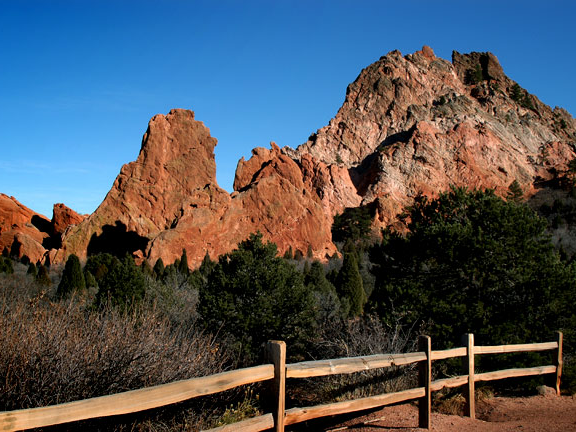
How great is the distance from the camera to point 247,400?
21.1 ft

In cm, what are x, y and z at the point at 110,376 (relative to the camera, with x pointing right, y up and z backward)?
(-212, -191, -568)

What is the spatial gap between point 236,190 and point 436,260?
55.1m

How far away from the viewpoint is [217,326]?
12518 mm

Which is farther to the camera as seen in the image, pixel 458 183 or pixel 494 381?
pixel 458 183

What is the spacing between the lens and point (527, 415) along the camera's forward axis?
773 centimetres

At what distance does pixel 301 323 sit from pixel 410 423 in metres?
6.04

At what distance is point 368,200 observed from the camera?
252 ft

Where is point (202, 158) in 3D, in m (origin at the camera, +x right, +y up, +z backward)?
(-11.21, 7.53, -62.63)

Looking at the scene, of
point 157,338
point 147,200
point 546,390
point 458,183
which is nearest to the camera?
point 157,338

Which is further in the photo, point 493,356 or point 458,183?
point 458,183

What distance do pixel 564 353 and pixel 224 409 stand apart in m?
7.87

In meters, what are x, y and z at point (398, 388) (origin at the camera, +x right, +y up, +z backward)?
(2.06, -3.22, -9.00)

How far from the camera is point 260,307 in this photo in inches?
499

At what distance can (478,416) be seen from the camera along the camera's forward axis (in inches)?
309

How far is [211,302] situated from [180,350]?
5.51 metres

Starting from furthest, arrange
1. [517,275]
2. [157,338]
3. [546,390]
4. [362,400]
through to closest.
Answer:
[517,275] → [546,390] → [157,338] → [362,400]

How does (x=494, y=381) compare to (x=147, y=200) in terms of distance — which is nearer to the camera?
(x=494, y=381)

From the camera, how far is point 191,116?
64.5m

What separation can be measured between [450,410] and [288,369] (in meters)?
4.54

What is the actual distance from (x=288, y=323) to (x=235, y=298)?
5.19ft

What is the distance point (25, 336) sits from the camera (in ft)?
17.1

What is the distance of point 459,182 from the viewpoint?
79047 millimetres
